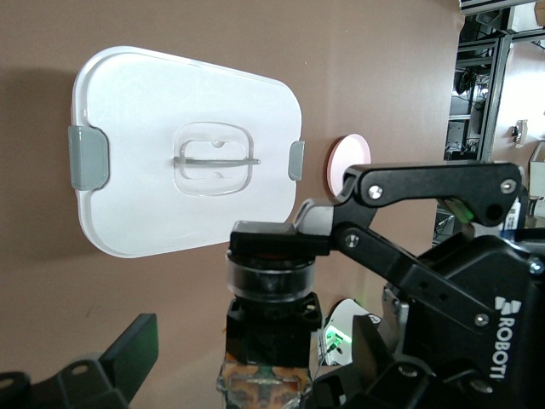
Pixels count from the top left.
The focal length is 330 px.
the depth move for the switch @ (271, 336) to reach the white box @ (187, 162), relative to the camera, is farther
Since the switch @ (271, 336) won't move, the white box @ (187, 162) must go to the right in the image to meet it.
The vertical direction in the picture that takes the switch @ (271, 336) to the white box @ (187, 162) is up.
